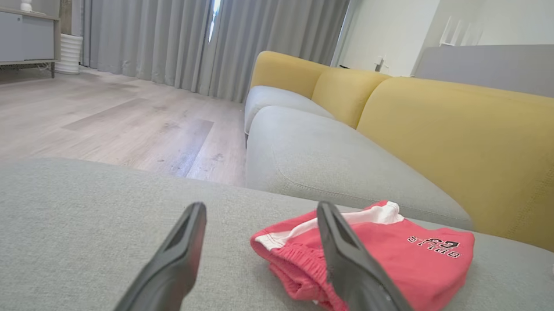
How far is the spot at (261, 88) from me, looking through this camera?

8.4 ft

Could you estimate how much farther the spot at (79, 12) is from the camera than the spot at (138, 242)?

9.3 ft

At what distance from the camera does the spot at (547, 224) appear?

2.3 ft

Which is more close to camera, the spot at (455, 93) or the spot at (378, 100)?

the spot at (455, 93)

